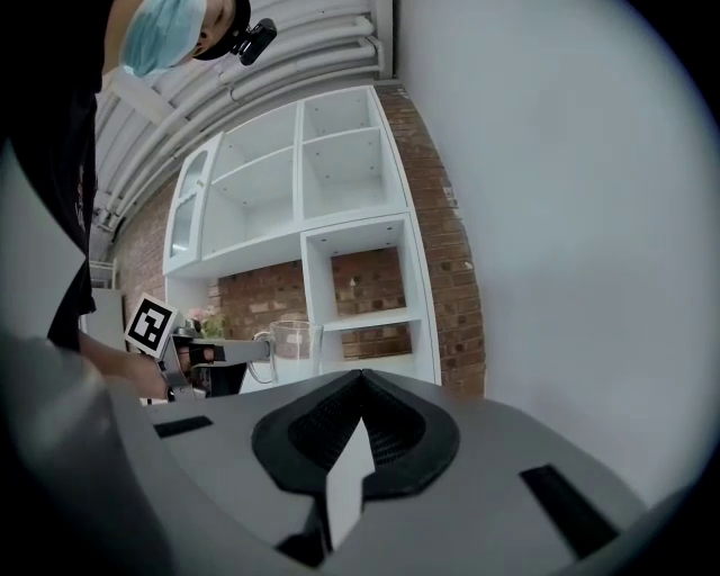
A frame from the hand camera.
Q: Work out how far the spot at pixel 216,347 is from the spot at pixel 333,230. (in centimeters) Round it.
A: Approx. 35 cm.
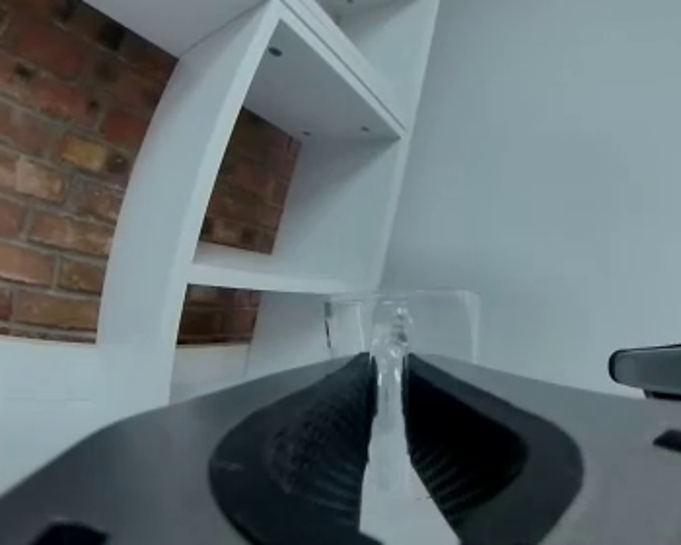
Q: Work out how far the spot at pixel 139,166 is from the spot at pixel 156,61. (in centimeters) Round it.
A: Approx. 22 cm.
